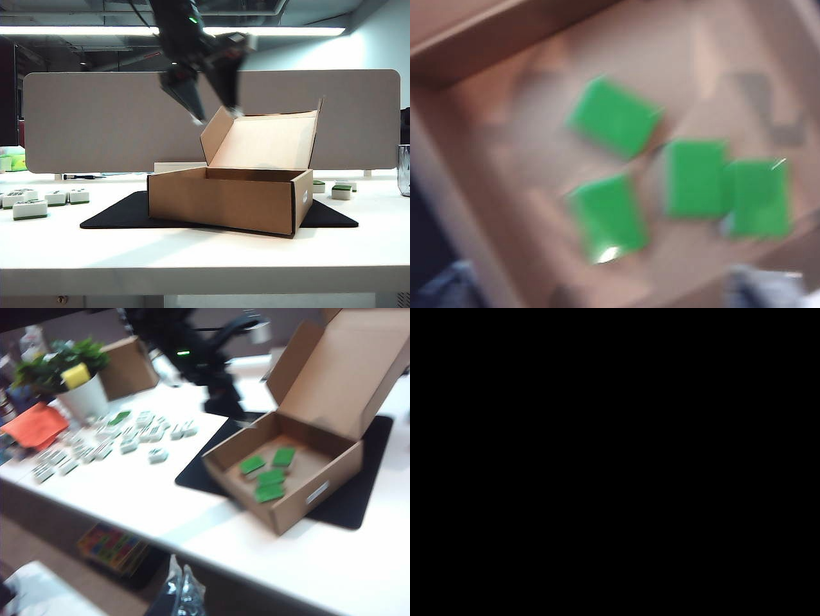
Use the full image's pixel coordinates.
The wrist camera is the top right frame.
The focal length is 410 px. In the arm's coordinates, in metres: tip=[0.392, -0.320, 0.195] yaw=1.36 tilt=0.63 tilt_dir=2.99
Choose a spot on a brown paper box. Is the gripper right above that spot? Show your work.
Brown paper box: pixel (421, 138)
Where the gripper would land: (627, 218)
Offset right in the image ≈ -0.096 m
Offset up in the image ≈ 0.040 m
Image right, in the arm's axes = (cos(yaw), sin(yaw)) = (cos(1.36), sin(1.36)) = (0.209, 0.978)
Image up, in the arm's axes = (-sin(yaw), cos(yaw)) = (-0.978, 0.209)
Move = offset right × image right + offset up × image up = -0.096 × (0.209, 0.978) + 0.040 × (-0.978, 0.209) = (-0.059, -0.086) m
Target = tip + move = (0.392, -0.320) + (-0.059, -0.086) = (0.333, -0.406) m
Distance to move = √((-0.059)² + (-0.086)²) = 0.104 m
Lined up (within 0.02 m)? 0.104 ≥ 0.02, so no
